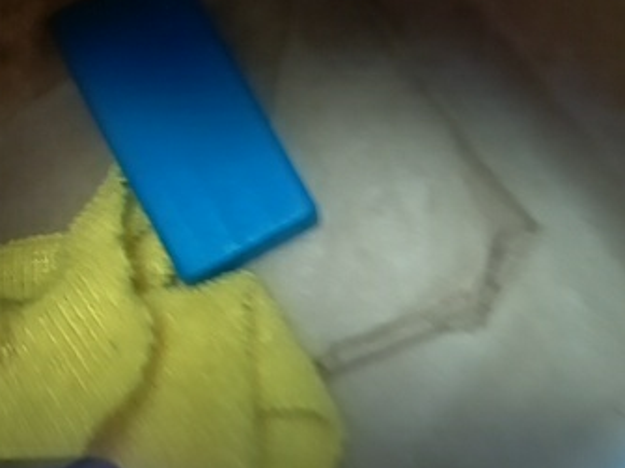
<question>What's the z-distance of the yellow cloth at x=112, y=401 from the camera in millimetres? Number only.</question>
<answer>100</answer>
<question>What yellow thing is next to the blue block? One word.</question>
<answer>Cloth</answer>
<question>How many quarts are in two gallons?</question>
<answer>There are eight quarts in two gallons.</answer>
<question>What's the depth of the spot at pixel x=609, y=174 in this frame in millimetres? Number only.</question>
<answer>126</answer>
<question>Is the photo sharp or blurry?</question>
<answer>Rather blurry</answer>
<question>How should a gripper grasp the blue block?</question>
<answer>Across its narrower sides</answer>
